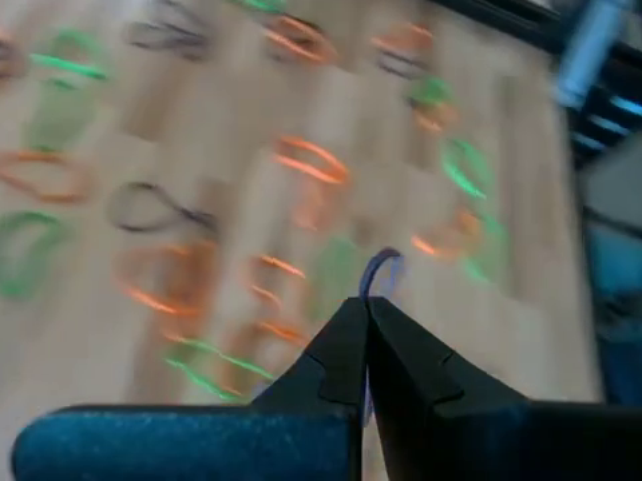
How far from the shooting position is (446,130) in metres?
0.496

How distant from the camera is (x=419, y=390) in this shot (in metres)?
0.062

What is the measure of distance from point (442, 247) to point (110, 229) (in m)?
0.293

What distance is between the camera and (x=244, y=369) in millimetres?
318

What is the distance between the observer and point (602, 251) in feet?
1.618

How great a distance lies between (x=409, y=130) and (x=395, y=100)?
4.2 centimetres

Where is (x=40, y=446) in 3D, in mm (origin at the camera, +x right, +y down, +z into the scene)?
(-23, 17, 36)

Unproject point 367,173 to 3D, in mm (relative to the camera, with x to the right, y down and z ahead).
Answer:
(46, -68, 434)

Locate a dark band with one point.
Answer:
(381, 273)

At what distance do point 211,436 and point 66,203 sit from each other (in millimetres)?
356

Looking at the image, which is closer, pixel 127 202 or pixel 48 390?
pixel 48 390

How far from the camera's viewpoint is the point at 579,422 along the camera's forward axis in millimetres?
34

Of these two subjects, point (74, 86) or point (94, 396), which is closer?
point (94, 396)

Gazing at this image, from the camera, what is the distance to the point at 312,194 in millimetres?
404

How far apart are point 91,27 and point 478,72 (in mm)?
450

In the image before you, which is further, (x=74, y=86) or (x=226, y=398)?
(x=74, y=86)

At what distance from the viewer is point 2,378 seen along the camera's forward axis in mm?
274

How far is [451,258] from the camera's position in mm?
417
